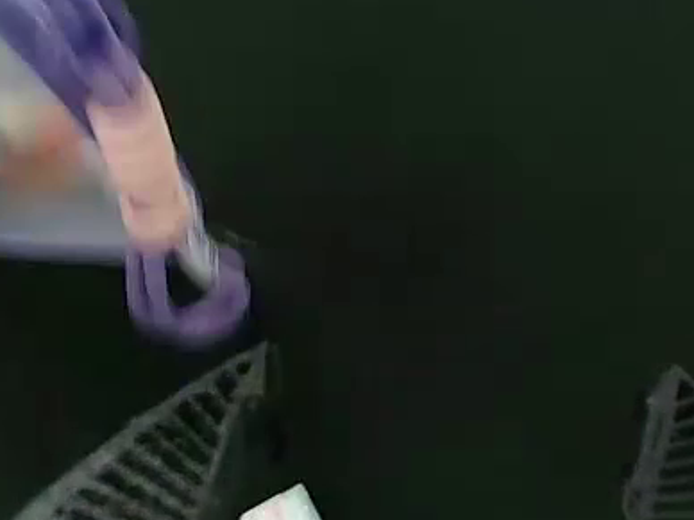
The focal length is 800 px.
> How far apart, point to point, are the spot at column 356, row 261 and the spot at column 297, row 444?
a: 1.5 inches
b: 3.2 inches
b: 3.2 inches
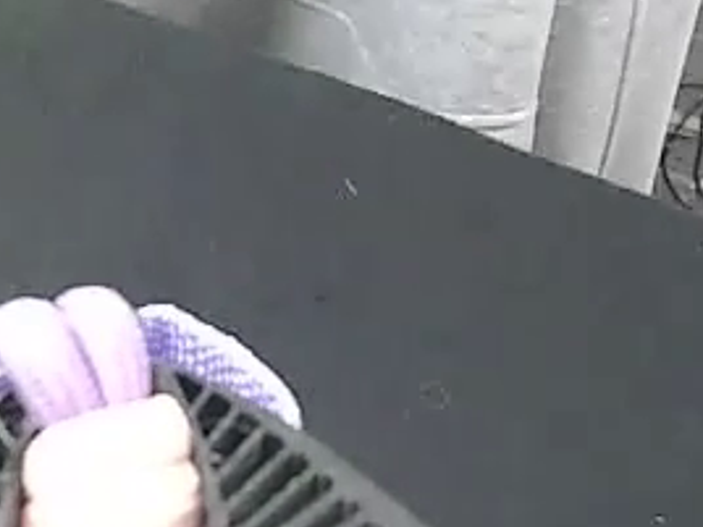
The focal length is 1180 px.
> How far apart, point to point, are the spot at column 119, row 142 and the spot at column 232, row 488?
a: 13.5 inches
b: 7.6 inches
b: 7.6 inches
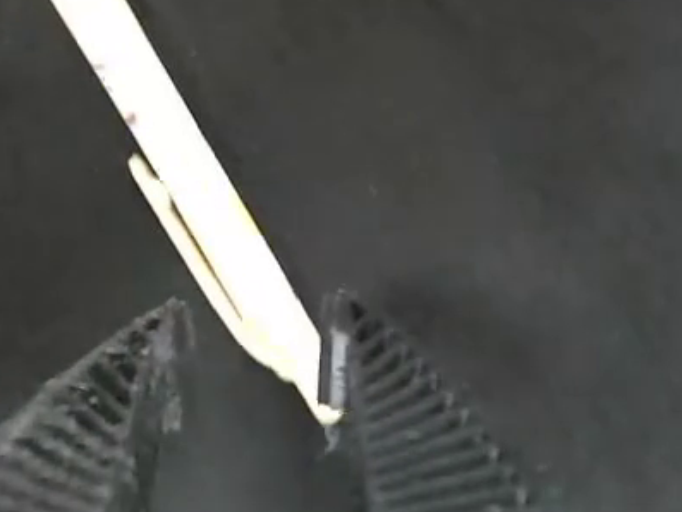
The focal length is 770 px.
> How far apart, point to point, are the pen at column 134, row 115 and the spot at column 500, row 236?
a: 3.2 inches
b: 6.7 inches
a: 3.2 inches
